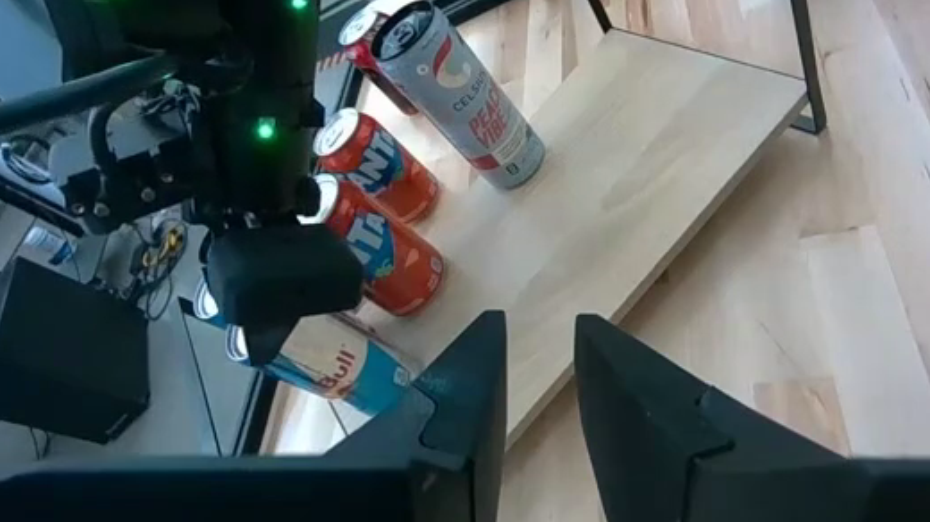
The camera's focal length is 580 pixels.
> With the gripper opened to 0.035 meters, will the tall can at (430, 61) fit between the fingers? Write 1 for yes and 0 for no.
0
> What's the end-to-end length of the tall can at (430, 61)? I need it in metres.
approx. 0.160 meters
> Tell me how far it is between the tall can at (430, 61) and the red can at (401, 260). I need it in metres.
approx. 0.144 meters
